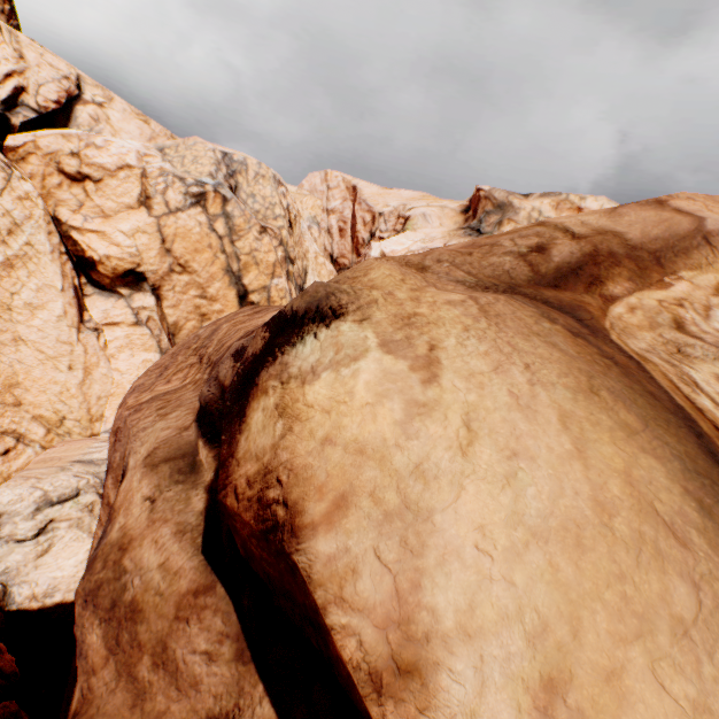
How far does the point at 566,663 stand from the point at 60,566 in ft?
62.2

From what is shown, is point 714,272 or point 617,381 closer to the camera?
point 617,381

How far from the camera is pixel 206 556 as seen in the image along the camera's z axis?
405cm

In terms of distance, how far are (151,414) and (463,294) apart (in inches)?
241

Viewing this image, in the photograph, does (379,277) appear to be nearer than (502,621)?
No

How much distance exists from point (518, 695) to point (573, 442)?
118 centimetres

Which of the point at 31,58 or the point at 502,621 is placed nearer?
the point at 502,621

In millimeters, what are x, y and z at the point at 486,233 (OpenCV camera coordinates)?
(12085, -11973, 34924)

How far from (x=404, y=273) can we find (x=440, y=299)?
3.15ft

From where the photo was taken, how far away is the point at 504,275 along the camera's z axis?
197 inches

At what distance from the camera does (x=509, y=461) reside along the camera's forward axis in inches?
73.2

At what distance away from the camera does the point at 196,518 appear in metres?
4.53

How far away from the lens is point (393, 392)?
2.15 meters

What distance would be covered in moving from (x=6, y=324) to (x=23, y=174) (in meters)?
9.44

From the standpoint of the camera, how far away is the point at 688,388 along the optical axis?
288 centimetres

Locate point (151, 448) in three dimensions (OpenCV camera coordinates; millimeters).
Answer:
(-3309, 1411, 5848)

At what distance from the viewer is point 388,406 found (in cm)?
207

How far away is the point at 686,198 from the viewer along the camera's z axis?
714 cm

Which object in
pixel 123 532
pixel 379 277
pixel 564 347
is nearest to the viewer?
pixel 564 347

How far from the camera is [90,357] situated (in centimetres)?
2132

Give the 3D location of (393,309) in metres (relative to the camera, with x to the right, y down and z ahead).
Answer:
(0.27, -0.40, 2.91)

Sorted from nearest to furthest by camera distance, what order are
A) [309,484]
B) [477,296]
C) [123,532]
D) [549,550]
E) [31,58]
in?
[549,550] → [309,484] → [477,296] → [123,532] → [31,58]

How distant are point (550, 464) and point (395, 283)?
2128 millimetres
